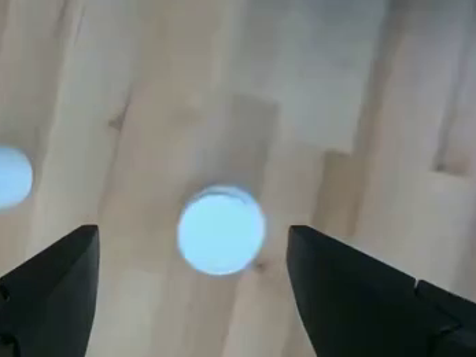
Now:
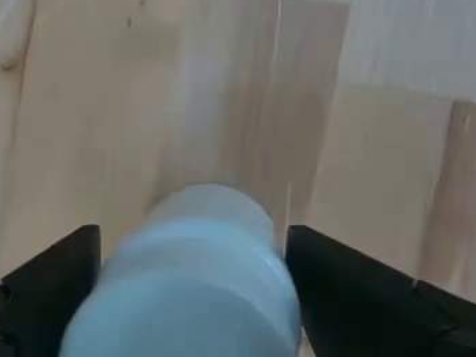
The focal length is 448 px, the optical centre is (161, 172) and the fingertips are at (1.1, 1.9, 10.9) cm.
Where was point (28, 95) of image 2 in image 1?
[123, 139]
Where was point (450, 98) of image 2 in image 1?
[324, 148]
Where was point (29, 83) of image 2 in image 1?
[125, 133]
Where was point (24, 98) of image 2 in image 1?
[121, 140]
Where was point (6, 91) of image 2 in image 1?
[110, 136]
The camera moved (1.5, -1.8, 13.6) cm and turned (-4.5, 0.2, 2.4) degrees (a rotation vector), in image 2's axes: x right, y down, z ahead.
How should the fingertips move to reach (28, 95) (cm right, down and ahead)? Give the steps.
Match in image 1: (123, 139)
Lens distortion: small
Corrected for the turn = (123, 139) rotated by (4.5, -0.2, -2.4) degrees = (119, 105)
Shift in x = 119 - 28 = 91 px
Pixels from centre = 119 - 161 = -42 px
Depth = (focal length * move right - pixels from centre * move ahead) / shift = (448 * 1.5 - (-42) * 13.6) / 91 = (672 - (-571.2)) / 91 = 1243.2 / 91 = 13.7 cm
Right of the camera = (x - centre x) * depth / focal length = (28 - 161) * 13.7 / 448 = -4.1 cm
Down from the camera = (y - centre y) * depth / focal length = (95 - 172) * 13.7 / 448 = -2.4 cm
Offset = (right, down, depth) - fingertips = (-4.1, -2.4, 13.7) - (1.1, 1.9, 10.9) = (-5.2, -4.3, 2.8) cm
Would closing now pinch that exact spot? no
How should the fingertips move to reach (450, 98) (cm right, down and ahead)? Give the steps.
Match in image 1: (324, 148)
Lens distortion: small
Corrected for the turn = (324, 148) rotated by (4.5, -0.2, -2.4) degrees = (322, 106)
Shift in x = 322 - 450 = -128 px
Pixels from centre = 322 - 161 = 161 px
Depth = (focal length * move right - pixels from centre * move ahead) / shift = (448 * 1.5 - 161 * 13.6) / (-128) = (672 - 2189.6) / (-128) = -1517.6 / (-128) = 11.9 cm
Right of the camera = (x - centre x) * depth / focal length = (450 - 161) * 11.9 / 448 = 7.7 cm
Down from the camera = (y - centre y) * depth / focal length = (98 - 172) * 11.9 / 448 = -2.0 cm
Offset = (right, down, depth) - fingertips = (7.7, -2.0, 11.9) - (1.1, 1.9, 10.9) = (6.6, -3.9, 1.0) cm
Would closing now pinch that exact spot? no
